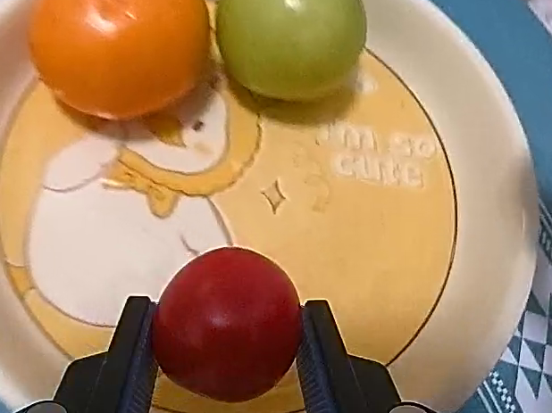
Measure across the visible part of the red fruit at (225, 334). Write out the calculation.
True size ~ 3.2 cm
Edge pixels: (205, 397), (253, 252)
Apparent size = sqrt((253 - 205)**2 + (397 - 252)**2) = 153 px
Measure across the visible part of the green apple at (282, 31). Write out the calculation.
True size ~ 5.1 cm
Edge pixels: (215, 31), (366, 31)
Apparent size = 366 - 215 = 151 px
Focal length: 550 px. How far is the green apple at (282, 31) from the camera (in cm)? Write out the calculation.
Depth = focal length * true size / apparent size = 550 * 5.1 / 151 = 18.6 cm
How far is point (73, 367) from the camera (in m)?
0.095
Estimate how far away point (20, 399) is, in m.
0.118
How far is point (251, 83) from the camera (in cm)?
18.5
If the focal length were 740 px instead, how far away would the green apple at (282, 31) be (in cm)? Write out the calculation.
Depth = focal length * true size / apparent size = 740 * 5.1 / 151 = 25.0 cm
